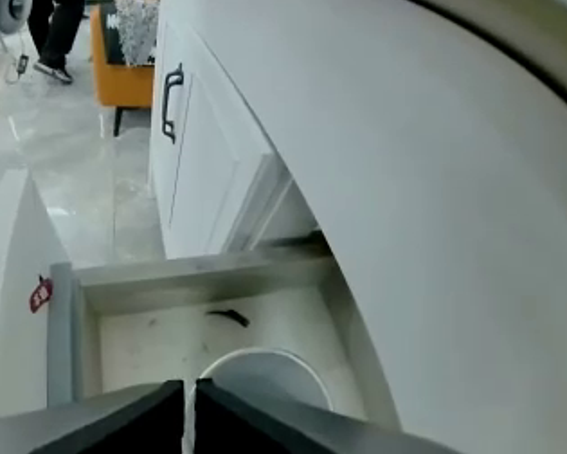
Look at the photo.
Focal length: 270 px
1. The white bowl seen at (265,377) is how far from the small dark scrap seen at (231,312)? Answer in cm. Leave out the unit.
10.3
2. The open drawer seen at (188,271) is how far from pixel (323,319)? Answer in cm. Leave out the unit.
14.9
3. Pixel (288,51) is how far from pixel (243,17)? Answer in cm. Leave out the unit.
7.6
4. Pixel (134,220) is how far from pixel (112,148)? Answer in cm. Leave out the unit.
43.2
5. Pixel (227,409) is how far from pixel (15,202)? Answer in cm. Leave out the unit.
12.7
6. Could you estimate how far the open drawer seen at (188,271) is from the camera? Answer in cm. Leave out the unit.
17.2
